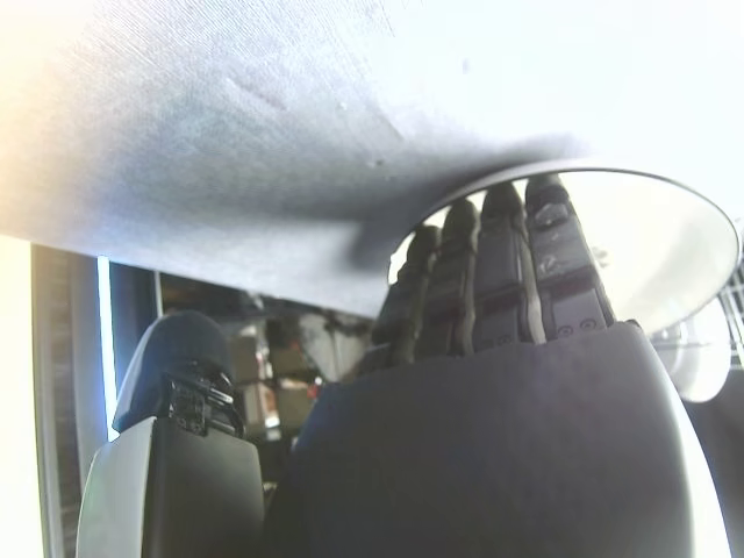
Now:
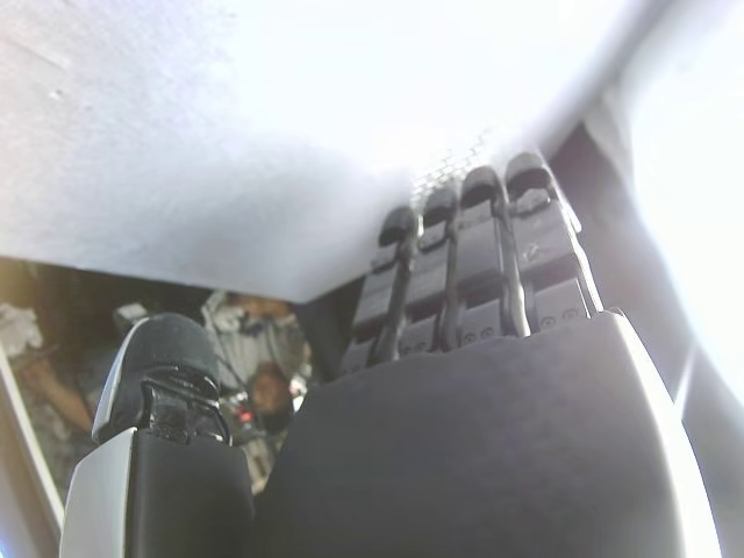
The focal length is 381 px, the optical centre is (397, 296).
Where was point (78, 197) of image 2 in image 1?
[316, 245]
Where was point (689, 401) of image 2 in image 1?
out of view
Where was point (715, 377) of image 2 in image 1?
out of view
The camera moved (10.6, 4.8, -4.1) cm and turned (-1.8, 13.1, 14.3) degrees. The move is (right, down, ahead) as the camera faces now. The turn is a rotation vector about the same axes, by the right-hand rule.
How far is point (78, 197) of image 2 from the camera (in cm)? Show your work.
Match in image 1: (316, 245)
Lens distortion: small
Corrected for the turn = (316, 245) rotated by (1.8, -13.1, -14.3) degrees = (206, 263)
Shift in x = 206 - 78 = 128 px
Pixels from centre = 206 - 397 = -191 px
Depth = (focal length * move right - pixels from centre * move ahead) / shift = (381 * 10.6 - (-191) * (-4.1)) / 128 = (4038.6 - 783.1) / 128 = 3255.5 / 128 = 25.4 cm
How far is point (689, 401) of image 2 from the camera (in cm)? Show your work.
Match in image 1: out of view, so can't triangulate
Estimated depth: about 60.5 cm
